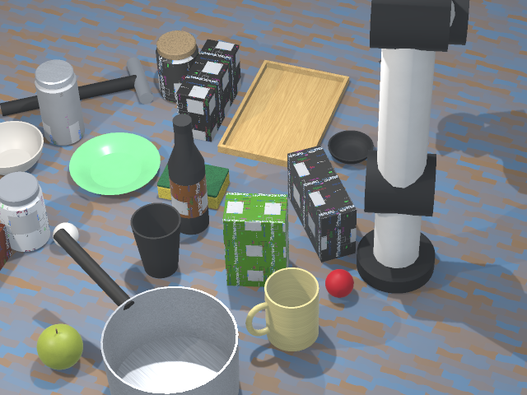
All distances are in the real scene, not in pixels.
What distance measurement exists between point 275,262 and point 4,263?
17.97 inches

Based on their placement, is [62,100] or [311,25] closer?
[62,100]

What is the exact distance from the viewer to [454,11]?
79.05 inches

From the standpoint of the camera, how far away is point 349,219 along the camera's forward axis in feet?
6.99

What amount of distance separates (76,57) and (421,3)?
101.7 cm

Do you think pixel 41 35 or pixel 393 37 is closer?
pixel 393 37

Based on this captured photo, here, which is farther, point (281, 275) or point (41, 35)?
point (41, 35)

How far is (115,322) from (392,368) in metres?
0.42

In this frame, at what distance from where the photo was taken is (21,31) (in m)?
2.65

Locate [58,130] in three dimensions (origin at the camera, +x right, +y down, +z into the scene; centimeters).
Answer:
(-36.6, -12.0, 236.8)

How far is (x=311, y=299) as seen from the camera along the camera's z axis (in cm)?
206.3

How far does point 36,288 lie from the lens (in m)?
2.16

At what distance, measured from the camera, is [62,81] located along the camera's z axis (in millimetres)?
2300

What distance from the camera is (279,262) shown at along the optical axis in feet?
6.90

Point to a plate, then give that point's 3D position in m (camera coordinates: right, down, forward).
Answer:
[114,164], at (-0.264, -0.059, 2.358)

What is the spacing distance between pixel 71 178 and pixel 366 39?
0.66 m

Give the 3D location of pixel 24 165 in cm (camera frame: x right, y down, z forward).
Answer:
(-41.5, -5.5, 230.8)

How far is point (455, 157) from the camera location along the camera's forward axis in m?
2.35
